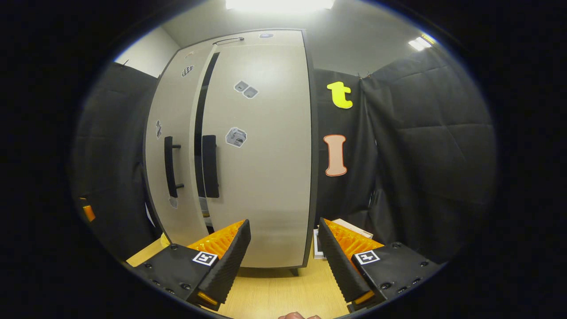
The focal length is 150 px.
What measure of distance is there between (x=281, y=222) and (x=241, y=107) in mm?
326

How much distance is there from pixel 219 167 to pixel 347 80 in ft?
3.993

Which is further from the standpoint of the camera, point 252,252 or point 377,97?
point 377,97

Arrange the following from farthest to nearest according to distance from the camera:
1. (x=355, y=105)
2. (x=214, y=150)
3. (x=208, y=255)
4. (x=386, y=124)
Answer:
(x=355, y=105), (x=386, y=124), (x=214, y=150), (x=208, y=255)

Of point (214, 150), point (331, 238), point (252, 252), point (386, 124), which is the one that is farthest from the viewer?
point (386, 124)

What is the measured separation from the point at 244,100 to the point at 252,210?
0.969 ft

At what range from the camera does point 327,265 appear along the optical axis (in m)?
0.427

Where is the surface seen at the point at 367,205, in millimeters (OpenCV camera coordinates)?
(616, 360, 861)

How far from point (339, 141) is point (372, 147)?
25.4 centimetres

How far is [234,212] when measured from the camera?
0.999ft

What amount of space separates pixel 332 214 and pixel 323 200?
0.149m

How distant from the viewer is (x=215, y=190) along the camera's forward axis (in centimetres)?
27.4

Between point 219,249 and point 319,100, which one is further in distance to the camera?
point 319,100

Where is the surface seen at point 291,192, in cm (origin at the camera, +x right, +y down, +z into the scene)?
(1.8, 7.9, 31.9)

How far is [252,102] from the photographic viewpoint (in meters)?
0.294

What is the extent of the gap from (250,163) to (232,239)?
0.728 feet

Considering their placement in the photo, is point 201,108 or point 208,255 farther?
point 201,108

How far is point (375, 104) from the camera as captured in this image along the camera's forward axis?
766mm

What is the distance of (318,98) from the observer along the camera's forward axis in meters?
0.906

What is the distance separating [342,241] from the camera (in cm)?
9.3

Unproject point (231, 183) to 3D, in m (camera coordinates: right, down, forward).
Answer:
(-0.121, 0.053, 0.302)

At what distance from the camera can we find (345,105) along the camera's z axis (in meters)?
0.904

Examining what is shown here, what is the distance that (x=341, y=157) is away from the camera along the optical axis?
900 millimetres
